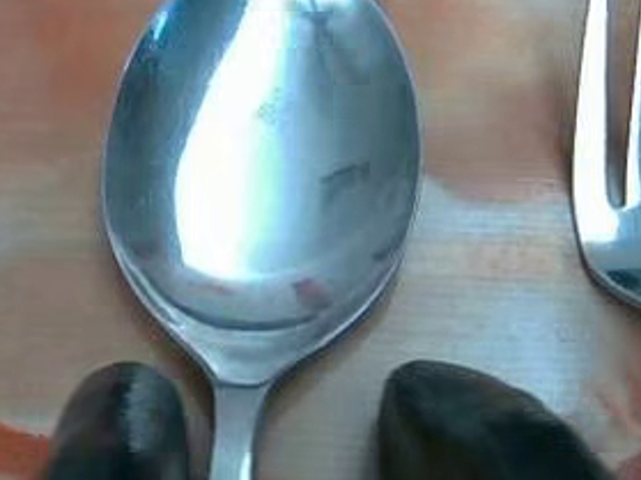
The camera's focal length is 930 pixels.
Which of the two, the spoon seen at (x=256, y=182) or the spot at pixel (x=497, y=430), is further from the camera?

the spoon seen at (x=256, y=182)

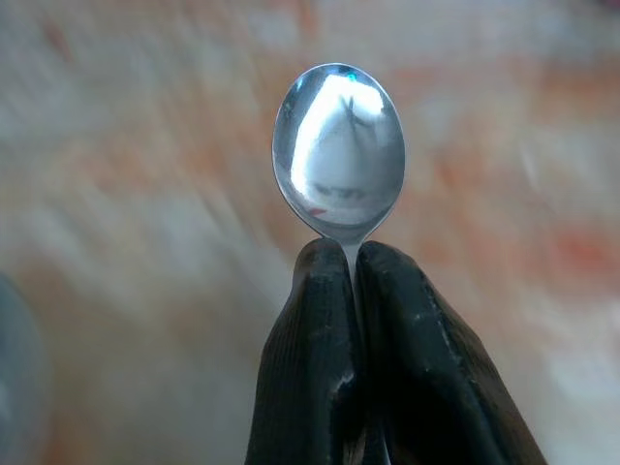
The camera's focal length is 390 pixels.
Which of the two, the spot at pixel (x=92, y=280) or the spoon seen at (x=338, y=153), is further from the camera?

the spot at pixel (x=92, y=280)

